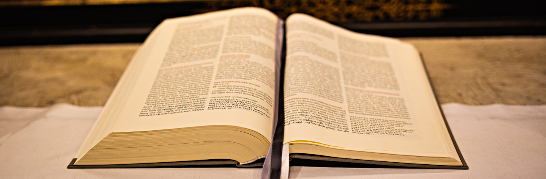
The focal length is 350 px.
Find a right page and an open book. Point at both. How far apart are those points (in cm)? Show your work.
Right page: at (359, 96), depth ≈ 37.4 cm
Open book: at (240, 98), depth ≈ 32.7 cm
Difference in the image plane ≈ 12.4 cm
Depth difference = 37.4 − 32.7 = 4.7 cm
Straight-line distance = √(difference in the image plane² + depth difference²) = √(12.4² + 4.7²) = 13.3 cm
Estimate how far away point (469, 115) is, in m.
0.38
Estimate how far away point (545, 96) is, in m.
0.41
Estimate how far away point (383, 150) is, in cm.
31.4
